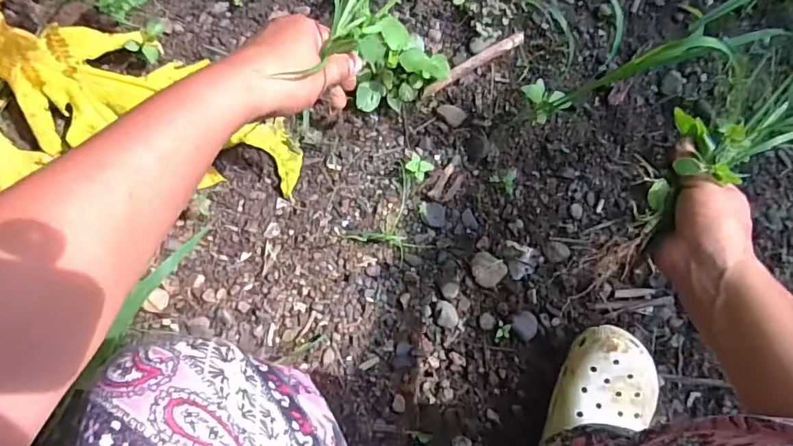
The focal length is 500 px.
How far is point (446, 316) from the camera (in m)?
0.594
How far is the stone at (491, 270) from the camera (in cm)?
61.0
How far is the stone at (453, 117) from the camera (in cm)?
62.5
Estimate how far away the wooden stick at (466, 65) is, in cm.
62.1
